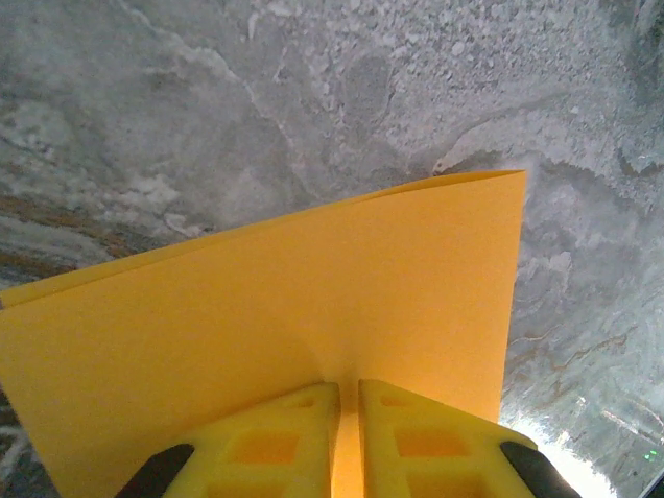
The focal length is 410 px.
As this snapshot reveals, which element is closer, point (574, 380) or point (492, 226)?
point (492, 226)

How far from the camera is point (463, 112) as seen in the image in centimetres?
8.7

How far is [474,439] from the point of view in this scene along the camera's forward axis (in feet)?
0.209

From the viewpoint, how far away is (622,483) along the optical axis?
0.256m

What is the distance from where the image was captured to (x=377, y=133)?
0.077 metres

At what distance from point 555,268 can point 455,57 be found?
8.0 centimetres

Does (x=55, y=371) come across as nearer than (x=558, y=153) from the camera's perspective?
Yes

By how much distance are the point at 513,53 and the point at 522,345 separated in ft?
0.291

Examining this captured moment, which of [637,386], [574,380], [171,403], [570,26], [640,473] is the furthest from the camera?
[640,473]

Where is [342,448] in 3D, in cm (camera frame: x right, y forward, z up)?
(0.3, 9.6, -4.7)

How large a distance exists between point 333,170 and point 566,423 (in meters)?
0.168

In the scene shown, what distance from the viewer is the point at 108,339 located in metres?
0.062

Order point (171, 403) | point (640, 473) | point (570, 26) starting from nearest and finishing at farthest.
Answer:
1. point (171, 403)
2. point (570, 26)
3. point (640, 473)

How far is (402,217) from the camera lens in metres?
0.084

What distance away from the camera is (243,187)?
0.219ft

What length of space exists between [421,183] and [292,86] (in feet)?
0.113

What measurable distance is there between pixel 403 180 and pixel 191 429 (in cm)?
6.2

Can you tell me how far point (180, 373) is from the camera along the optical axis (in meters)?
0.069

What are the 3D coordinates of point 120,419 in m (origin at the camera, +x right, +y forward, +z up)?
(-0.034, 0.067, -0.028)

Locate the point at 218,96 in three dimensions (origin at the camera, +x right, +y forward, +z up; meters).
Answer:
(-0.017, 0.060, 0.022)

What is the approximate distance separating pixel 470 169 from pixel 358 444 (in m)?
0.070

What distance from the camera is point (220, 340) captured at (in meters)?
0.071

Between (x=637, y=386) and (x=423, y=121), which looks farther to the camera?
(x=637, y=386)
